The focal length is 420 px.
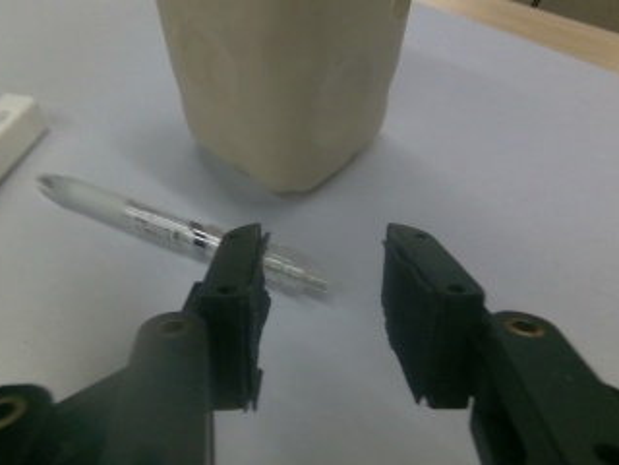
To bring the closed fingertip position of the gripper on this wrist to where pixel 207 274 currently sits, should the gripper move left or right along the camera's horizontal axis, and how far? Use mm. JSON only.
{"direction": "left", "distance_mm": 22}

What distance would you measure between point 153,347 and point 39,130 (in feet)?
0.675

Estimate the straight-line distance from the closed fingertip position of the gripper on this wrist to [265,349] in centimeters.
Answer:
5.7

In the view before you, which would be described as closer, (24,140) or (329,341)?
(329,341)

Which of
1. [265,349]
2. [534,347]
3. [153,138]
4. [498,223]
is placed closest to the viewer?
[534,347]

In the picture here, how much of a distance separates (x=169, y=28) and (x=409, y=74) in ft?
0.508

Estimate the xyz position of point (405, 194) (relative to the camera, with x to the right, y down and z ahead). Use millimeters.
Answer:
(45, -18, 201)

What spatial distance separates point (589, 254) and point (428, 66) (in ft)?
0.486

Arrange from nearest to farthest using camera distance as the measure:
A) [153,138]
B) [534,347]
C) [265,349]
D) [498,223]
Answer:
[534,347] < [265,349] < [498,223] < [153,138]

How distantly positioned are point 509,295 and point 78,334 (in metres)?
0.167

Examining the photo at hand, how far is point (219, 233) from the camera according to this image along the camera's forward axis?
6.82 inches

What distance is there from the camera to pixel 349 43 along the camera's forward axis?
0.473ft

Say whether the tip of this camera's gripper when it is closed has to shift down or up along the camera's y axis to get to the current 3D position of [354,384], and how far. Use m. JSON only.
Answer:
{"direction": "down", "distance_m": 0.046}

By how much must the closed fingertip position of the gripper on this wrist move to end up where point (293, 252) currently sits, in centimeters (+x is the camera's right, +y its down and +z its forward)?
(-1.0, 0.2, 6.3)

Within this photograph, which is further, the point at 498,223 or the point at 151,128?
the point at 151,128

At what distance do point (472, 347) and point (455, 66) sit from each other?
23.9 cm

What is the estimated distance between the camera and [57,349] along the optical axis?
14.9cm

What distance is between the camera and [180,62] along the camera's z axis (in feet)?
0.556

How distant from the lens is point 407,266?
8.6cm

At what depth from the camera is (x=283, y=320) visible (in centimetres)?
16.0

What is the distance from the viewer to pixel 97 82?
0.249m

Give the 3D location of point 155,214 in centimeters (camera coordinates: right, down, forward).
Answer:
(-6.6, -0.8, 17.6)

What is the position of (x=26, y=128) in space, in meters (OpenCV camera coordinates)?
(-0.145, -0.053, 0.206)

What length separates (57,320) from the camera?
15.6 centimetres

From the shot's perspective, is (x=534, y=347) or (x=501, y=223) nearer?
(x=534, y=347)

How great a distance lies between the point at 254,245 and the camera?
3.63 inches
